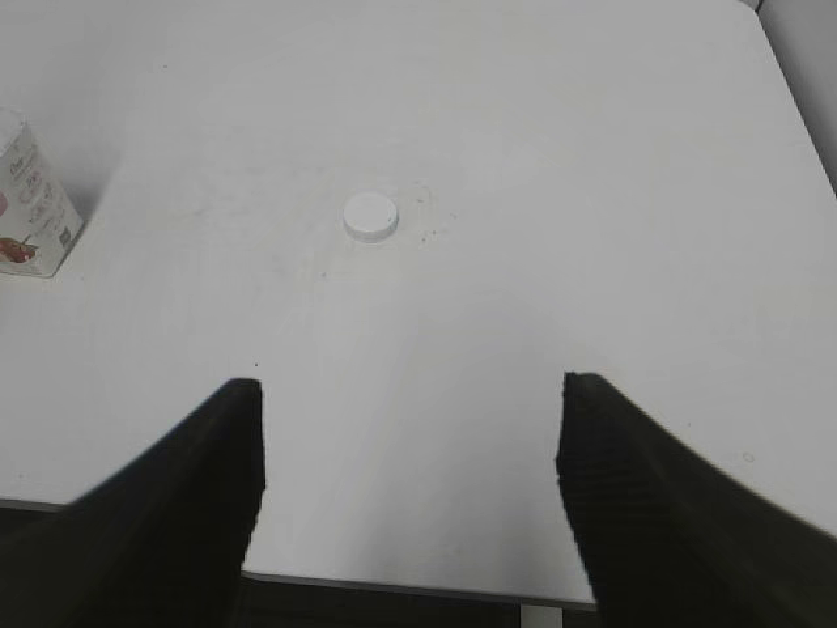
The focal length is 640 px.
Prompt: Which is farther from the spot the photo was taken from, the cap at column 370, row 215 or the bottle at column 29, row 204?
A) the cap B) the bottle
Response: A

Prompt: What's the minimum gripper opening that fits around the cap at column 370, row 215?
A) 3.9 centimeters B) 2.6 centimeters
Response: A

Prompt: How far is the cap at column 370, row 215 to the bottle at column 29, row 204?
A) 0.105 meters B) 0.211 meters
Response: B

